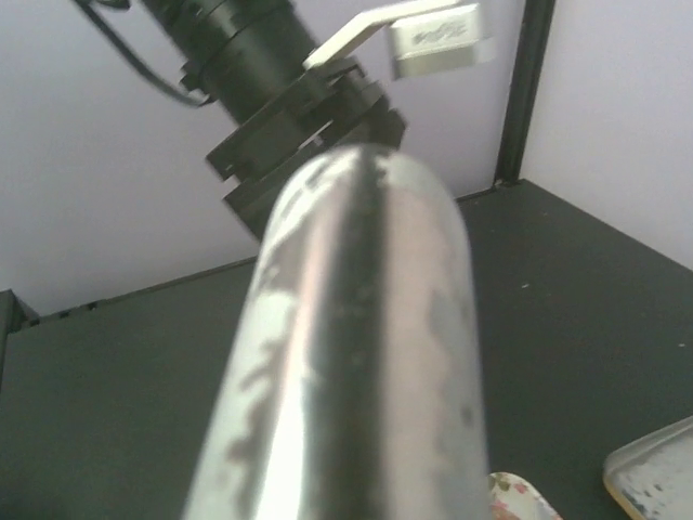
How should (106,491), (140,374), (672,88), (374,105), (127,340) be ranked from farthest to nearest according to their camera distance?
1. (672,88)
2. (127,340)
3. (140,374)
4. (106,491)
5. (374,105)

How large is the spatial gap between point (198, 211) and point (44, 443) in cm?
30.3

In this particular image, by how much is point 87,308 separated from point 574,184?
665 mm

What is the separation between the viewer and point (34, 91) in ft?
1.473

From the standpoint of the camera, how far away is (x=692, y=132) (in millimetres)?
521

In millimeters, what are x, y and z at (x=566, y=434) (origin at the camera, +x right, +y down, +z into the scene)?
(175, 139, 369)

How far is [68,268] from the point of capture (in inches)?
21.69

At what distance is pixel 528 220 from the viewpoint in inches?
25.08

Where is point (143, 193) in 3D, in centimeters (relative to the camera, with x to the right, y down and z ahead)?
(-23.6, -7.7, 54.5)

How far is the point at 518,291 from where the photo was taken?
0.514 meters

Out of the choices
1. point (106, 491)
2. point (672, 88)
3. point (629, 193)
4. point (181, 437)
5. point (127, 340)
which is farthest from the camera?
point (629, 193)

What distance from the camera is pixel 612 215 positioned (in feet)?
2.099

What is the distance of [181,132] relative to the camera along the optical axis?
0.529 meters

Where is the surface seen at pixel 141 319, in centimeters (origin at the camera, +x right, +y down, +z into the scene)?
(-21.6, 6.2, 49.1)

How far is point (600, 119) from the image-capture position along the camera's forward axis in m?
0.617

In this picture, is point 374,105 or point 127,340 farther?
point 127,340

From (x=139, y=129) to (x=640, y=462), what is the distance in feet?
1.825

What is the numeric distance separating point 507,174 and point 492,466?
1.767ft

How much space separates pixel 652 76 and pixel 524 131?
0.205m

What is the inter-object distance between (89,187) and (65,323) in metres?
0.149

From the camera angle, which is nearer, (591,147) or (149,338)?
(149,338)

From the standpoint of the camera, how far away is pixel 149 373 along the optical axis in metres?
0.430

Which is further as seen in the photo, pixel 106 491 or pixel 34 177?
pixel 34 177
